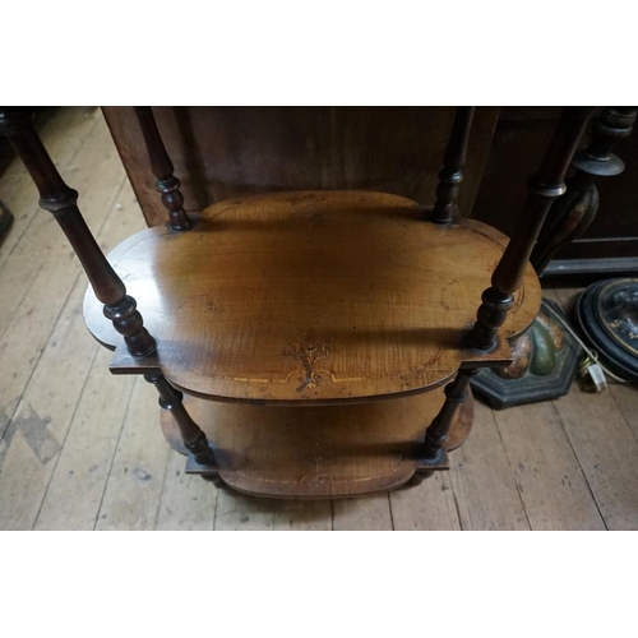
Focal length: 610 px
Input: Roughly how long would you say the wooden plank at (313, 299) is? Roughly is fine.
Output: 626 millimetres
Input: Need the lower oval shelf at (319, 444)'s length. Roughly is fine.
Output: 491 millimetres
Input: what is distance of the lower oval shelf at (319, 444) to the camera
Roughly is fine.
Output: 1032 millimetres
